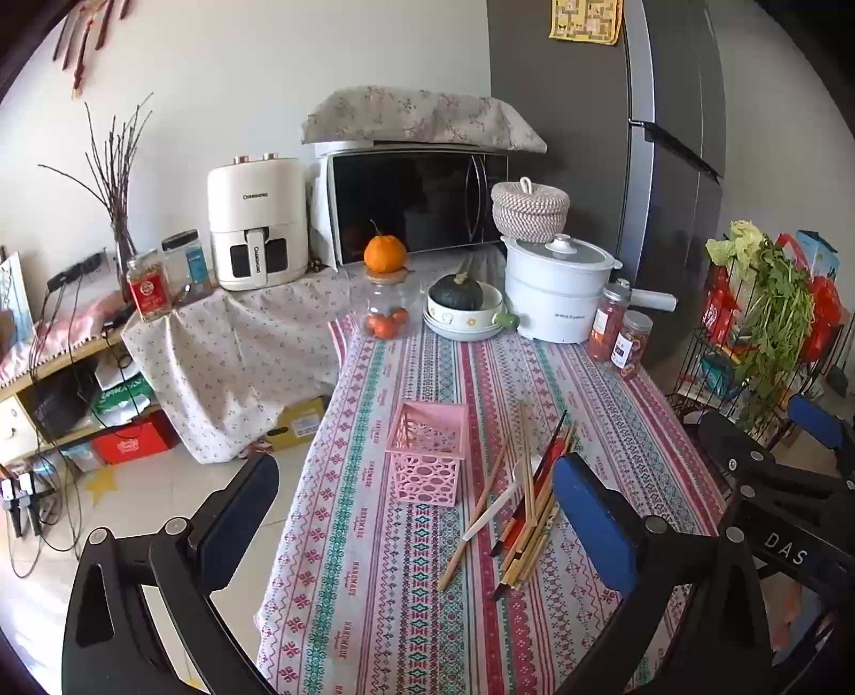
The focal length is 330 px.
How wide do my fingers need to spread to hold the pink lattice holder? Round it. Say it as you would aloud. Eight centimetres
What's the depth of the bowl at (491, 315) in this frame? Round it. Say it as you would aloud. Sixty-one centimetres
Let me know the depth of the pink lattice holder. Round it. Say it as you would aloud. Thirty-nine centimetres
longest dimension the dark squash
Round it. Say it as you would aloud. Eleven centimetres
